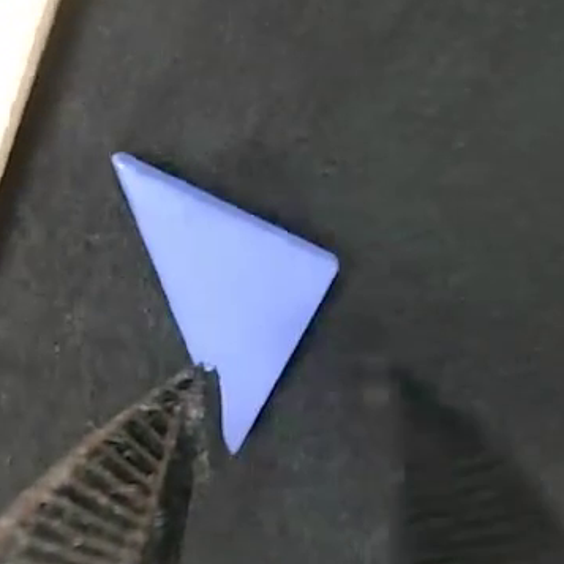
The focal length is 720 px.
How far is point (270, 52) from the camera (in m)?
0.136
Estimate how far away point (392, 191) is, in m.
0.145
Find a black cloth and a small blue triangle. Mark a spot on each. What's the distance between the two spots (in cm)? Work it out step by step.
Black cloth: at (528, 125), depth ≈ 14.4 cm
Small blue triangle: at (247, 283), depth ≈ 14.3 cm
Gap across the image ≈ 6.5 cm
Depth gap = 14.4 - 14.3 = 0.1 cm
Total distance = sqrt(gap across the image^2 + depth gap^2) = sqrt(6.5^2 + 0.1^2) = 6.5 cm
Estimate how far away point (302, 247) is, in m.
0.142
